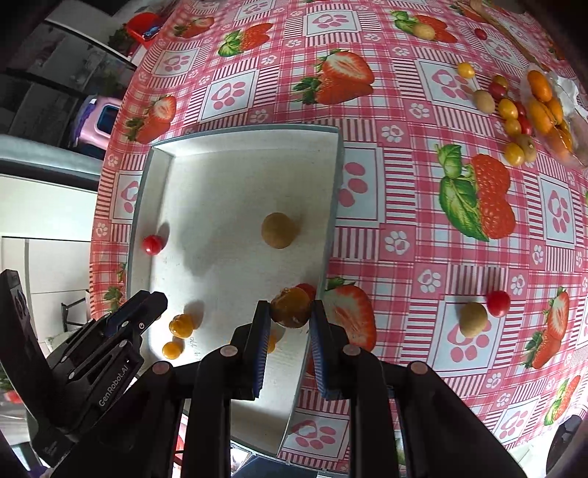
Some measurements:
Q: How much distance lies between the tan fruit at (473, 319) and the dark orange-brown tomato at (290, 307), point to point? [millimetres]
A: 136
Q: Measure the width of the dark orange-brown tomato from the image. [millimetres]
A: 21
